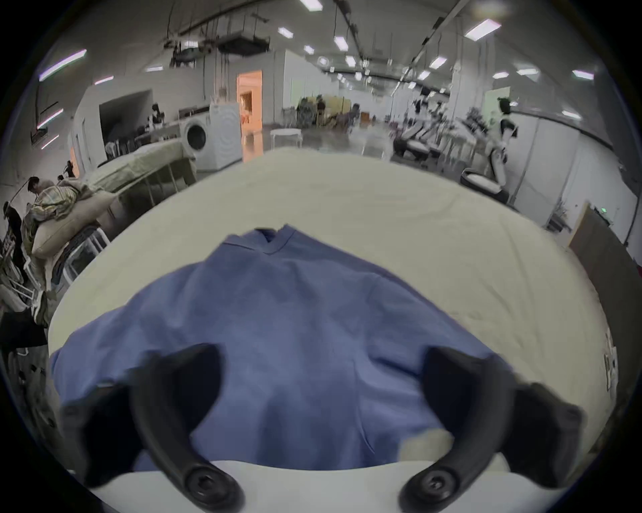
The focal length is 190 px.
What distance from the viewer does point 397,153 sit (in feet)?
10.06

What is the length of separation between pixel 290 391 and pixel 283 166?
62.5cm

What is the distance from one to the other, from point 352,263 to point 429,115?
12.594 ft

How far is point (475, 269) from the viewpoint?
265mm

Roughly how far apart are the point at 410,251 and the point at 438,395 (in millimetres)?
254

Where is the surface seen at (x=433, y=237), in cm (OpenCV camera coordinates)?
(21.6, -3.7, 32.3)

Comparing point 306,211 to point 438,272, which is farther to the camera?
point 306,211

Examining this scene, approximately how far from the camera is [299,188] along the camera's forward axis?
437 millimetres

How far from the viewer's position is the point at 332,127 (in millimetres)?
5754

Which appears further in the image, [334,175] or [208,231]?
[334,175]

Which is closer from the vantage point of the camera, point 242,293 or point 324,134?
point 242,293

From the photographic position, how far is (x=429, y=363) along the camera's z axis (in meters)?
0.07

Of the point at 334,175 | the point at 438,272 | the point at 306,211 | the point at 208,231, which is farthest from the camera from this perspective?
the point at 334,175

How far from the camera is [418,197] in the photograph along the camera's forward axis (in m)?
0.47

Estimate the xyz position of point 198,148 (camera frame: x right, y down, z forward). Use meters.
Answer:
(-1.459, -1.298, 1.719)

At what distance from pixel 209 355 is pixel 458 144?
427.5 centimetres

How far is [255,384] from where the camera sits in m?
0.13

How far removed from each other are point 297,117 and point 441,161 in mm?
4685

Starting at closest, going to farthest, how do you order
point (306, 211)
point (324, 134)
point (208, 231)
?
point (208, 231) < point (306, 211) < point (324, 134)

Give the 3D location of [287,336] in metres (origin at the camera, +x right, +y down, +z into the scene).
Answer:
(-0.031, 0.073, 0.162)

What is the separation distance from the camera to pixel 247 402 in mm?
117

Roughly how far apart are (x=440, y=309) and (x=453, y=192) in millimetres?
614

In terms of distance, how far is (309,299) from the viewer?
19.2 centimetres
